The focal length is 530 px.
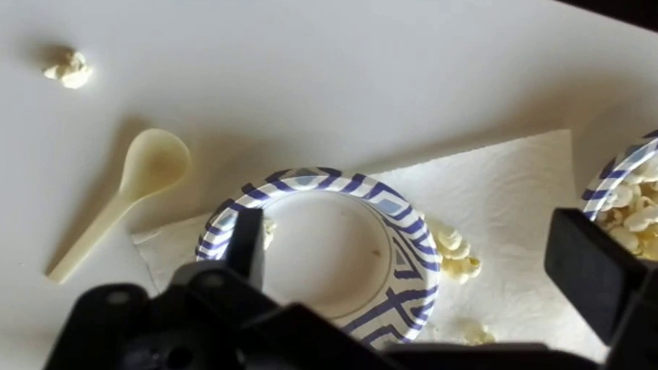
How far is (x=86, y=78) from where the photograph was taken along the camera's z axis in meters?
0.30

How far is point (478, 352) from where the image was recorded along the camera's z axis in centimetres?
9.7

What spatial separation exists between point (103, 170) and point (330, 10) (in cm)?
17.0

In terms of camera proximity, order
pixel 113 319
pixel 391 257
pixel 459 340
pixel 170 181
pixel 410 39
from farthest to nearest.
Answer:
pixel 459 340
pixel 391 257
pixel 170 181
pixel 410 39
pixel 113 319

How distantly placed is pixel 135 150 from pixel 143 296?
0.22 metres

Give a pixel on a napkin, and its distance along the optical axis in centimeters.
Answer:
[509, 197], 33.6 centimeters

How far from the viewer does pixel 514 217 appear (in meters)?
0.34

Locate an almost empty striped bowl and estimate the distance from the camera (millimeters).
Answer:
(329, 254), 353 millimeters

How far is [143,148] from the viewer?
0.31 metres

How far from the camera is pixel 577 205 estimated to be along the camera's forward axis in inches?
13.24

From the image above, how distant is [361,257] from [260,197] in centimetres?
9.3

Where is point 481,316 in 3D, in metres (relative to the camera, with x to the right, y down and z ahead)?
(0.104, 0.089, 0.368)

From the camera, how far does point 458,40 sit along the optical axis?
0.984 feet

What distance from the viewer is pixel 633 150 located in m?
0.29

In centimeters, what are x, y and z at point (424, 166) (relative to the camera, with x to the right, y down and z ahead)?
(5.8, -1.1, 32.5)

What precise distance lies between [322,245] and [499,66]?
0.15m

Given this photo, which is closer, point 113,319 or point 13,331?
point 113,319

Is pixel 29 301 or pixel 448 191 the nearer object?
pixel 448 191

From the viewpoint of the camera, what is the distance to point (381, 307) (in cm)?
35.1
